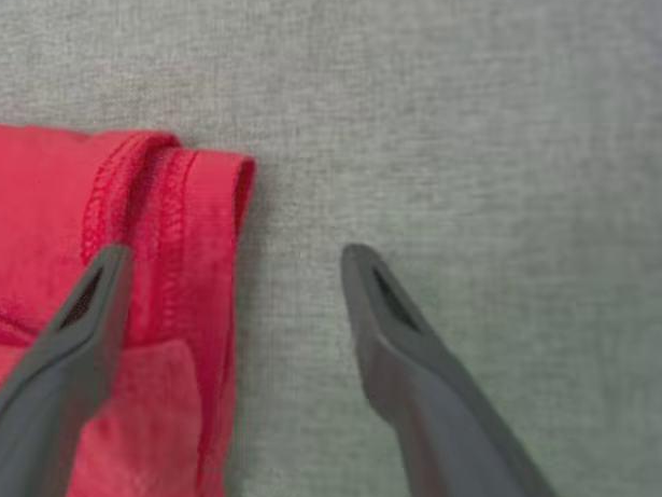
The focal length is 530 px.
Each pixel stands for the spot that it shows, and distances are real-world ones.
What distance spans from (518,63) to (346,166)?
43 millimetres

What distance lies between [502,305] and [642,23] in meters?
0.065

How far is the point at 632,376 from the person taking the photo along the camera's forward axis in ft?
0.380

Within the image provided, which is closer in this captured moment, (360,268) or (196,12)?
(360,268)

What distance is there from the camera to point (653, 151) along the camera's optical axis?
0.117m

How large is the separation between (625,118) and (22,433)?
0.408 ft

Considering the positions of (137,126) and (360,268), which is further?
(137,126)

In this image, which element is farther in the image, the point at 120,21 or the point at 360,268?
the point at 120,21

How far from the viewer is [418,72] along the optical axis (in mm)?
124

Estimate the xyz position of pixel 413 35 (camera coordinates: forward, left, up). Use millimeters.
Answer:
(124, -19, 49)

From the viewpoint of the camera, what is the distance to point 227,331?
119 mm

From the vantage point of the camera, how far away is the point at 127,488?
117mm

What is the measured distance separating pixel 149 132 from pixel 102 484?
86mm

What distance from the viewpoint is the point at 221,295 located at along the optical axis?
0.118m

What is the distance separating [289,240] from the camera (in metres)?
0.124

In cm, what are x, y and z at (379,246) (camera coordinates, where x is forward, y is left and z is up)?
(12.2, -1.0, 0.1)

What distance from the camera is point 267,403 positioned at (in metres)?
0.124

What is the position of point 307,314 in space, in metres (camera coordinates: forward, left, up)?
(0.123, 0.006, -0.015)

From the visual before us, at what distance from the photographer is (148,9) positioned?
13.4 centimetres

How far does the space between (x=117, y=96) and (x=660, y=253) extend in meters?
0.129

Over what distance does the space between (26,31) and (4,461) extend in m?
0.132
